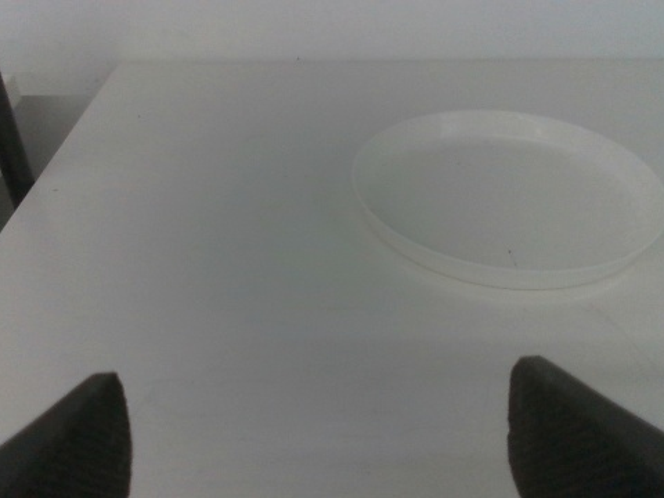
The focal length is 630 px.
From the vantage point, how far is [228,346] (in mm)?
302

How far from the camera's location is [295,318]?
0.318 meters

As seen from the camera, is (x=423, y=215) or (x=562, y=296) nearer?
(x=562, y=296)

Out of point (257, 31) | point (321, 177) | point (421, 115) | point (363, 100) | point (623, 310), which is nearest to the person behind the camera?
point (623, 310)

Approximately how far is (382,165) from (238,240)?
12.0cm

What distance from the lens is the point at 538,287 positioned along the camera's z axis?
333 mm

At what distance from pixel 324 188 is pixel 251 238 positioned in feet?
0.227

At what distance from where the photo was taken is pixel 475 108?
0.509m

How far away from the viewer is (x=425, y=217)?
0.383 m

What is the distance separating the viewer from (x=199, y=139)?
46.6 centimetres

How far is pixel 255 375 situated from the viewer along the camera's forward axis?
11.32 inches

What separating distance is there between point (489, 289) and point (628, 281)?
75 millimetres

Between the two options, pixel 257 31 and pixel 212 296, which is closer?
pixel 212 296

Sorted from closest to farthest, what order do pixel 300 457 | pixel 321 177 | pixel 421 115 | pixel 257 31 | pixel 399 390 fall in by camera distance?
pixel 300 457 → pixel 399 390 → pixel 321 177 → pixel 421 115 → pixel 257 31

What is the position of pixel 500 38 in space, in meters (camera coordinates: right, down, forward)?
(0.150, -0.189, 0.572)

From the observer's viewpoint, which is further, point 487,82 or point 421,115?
point 487,82

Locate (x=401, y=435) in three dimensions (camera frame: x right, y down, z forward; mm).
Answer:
(29, 78, 264)

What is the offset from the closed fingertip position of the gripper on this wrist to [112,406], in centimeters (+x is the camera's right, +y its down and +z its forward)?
(-3.7, -0.4, -1.2)

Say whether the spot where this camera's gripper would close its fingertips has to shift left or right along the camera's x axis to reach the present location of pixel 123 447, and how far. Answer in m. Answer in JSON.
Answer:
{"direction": "left", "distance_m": 0.036}

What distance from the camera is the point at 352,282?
13.38 inches

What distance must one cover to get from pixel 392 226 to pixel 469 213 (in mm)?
50

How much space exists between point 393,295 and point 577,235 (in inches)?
4.74

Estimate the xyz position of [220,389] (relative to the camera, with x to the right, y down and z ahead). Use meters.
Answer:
(-0.050, 0.063, 0.281)

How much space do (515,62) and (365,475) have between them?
0.454 metres

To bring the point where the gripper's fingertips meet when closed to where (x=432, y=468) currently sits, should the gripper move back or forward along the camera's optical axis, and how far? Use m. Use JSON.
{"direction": "forward", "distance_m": 0.132}

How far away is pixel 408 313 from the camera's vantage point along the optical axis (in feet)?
1.057

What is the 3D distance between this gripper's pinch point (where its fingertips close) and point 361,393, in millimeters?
165
